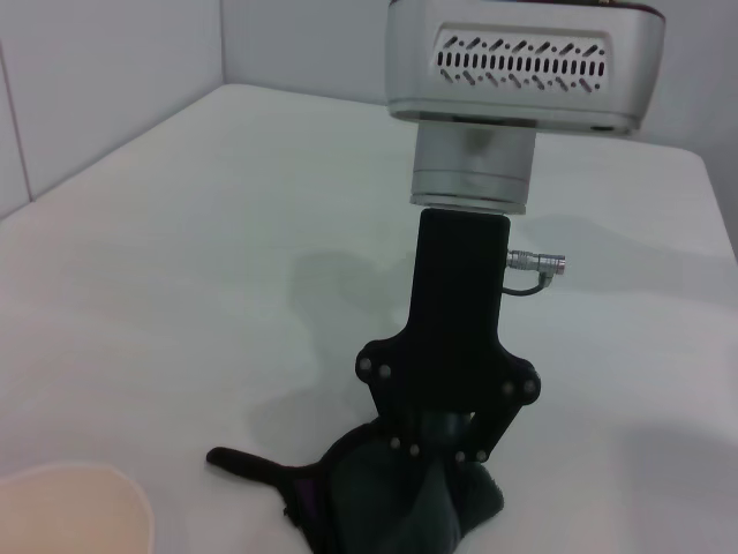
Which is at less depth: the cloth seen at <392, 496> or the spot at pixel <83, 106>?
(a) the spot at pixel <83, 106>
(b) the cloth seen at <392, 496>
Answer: b
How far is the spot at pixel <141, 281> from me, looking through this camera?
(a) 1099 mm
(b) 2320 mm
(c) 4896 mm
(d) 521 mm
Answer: d
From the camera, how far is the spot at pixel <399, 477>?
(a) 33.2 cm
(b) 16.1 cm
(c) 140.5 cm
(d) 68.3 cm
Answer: a
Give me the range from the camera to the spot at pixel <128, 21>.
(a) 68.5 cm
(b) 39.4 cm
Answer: a
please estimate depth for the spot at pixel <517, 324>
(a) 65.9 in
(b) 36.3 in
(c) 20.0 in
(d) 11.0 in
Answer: c
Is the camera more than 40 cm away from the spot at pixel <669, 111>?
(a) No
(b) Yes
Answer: b
